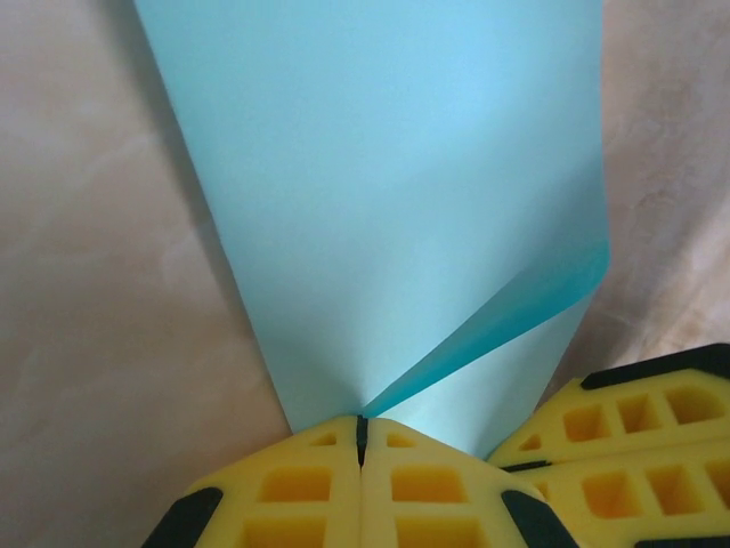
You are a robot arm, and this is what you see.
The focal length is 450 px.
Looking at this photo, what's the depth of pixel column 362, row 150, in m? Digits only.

0.075

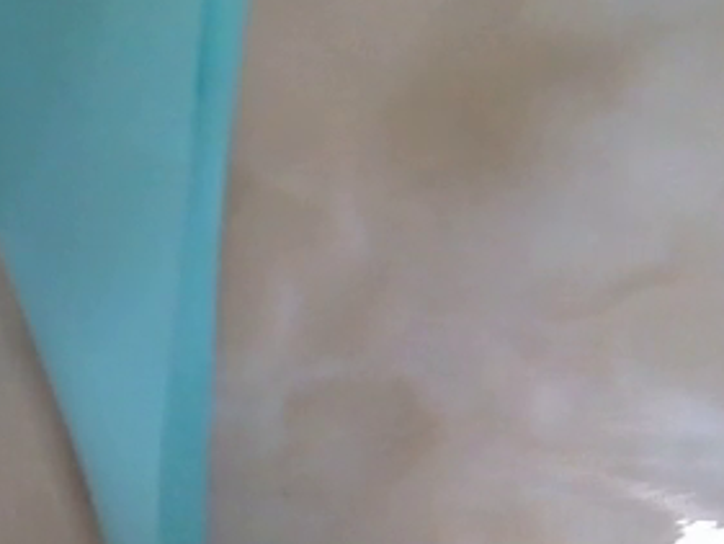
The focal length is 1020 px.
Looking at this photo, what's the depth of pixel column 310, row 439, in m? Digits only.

0.115

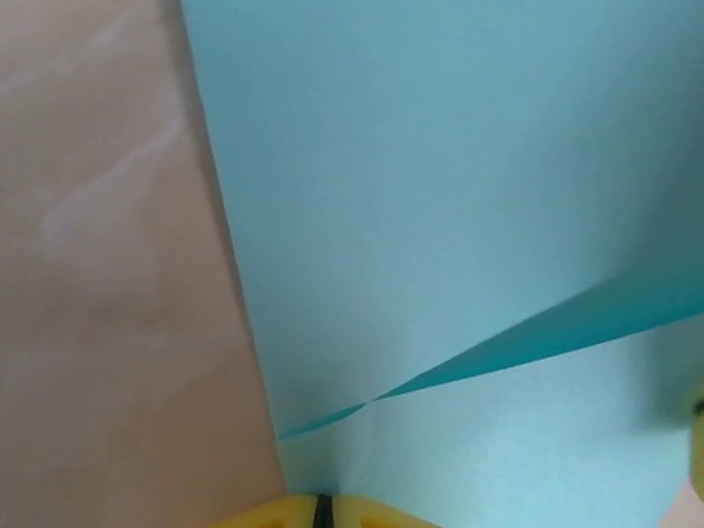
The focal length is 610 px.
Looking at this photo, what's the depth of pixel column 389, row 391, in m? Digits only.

0.090

